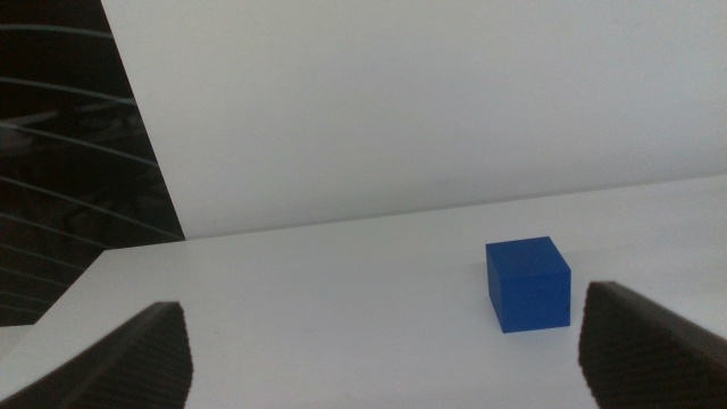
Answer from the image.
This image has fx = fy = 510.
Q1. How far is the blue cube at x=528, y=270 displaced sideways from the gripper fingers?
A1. It comes to 0.115 m to the right.

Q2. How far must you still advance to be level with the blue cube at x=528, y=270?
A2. 0.229 m more.

